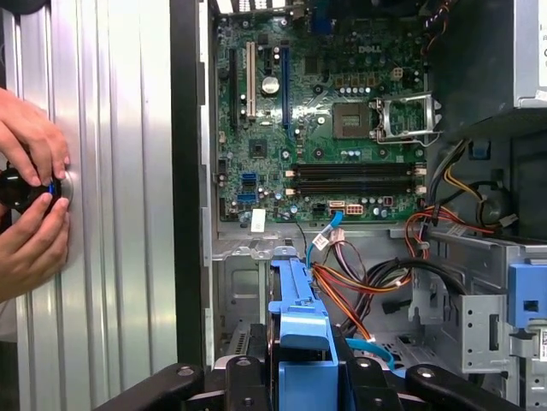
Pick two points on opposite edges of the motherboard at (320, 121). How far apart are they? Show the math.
Real size ~ 22.7 cm
Endpoints: (320, 220), (321, 24)
Apparent size = sqrt((321 - 320)**2 + (220 - 24)**2) = 196 px
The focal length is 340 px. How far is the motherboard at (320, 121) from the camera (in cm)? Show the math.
Depth = focal length * real size / apparent size = 340 * 22.7 / 196 = 39.4 cm
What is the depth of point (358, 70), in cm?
39.3
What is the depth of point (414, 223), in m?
0.40
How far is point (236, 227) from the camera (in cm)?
40.7
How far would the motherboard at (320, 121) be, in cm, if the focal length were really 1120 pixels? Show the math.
Depth = focal length * real size / apparent size = 1120 * 22.7 / 196 = 129.7 cm
